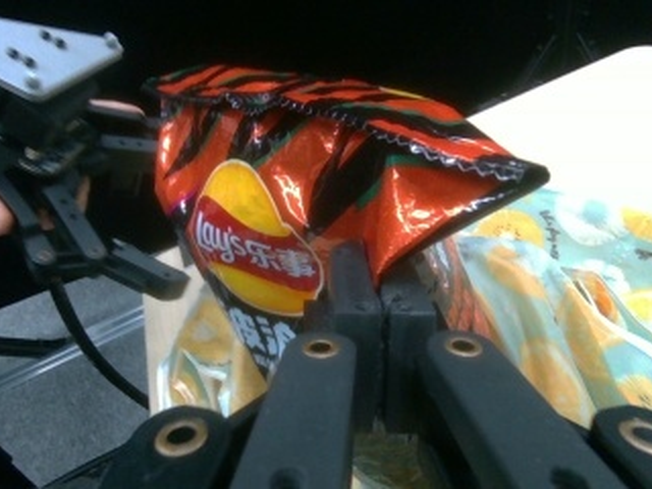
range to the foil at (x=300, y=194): 13.1 cm
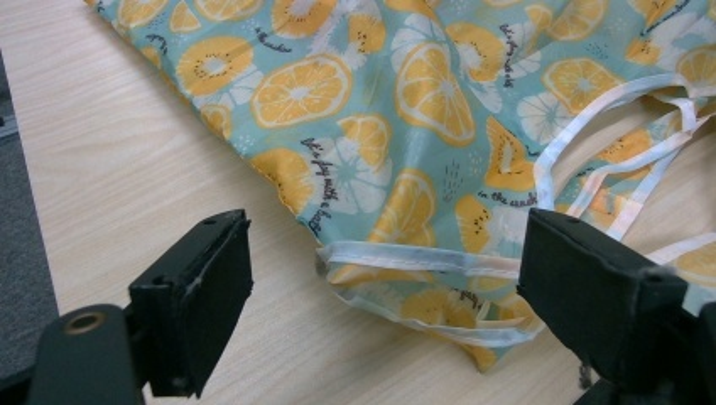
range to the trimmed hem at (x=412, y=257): 14.8 cm
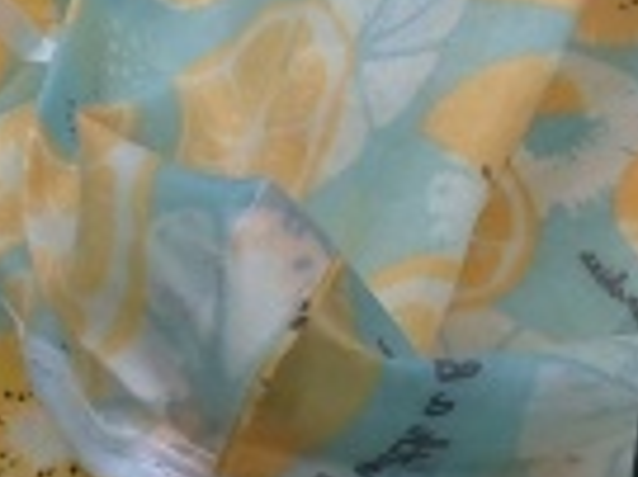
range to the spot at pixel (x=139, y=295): 13.6 cm
